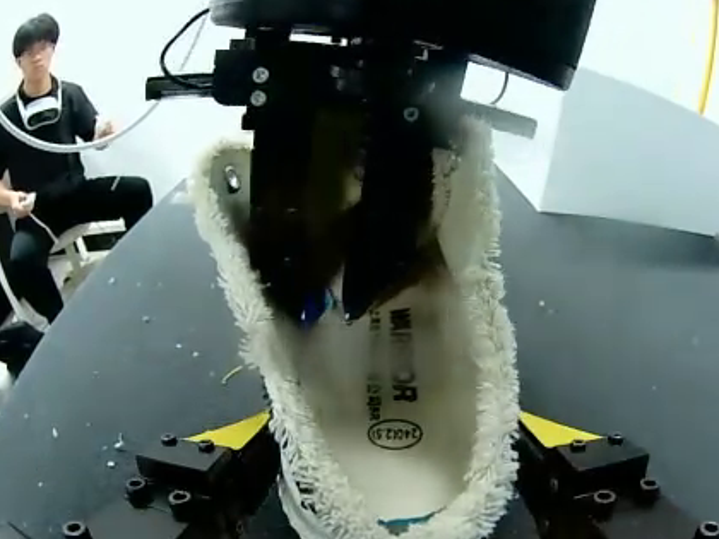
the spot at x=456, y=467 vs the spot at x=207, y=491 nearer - the spot at x=207, y=491
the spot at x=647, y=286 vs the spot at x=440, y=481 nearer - the spot at x=440, y=481
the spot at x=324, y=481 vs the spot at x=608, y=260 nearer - the spot at x=324, y=481
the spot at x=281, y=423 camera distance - 9 cm
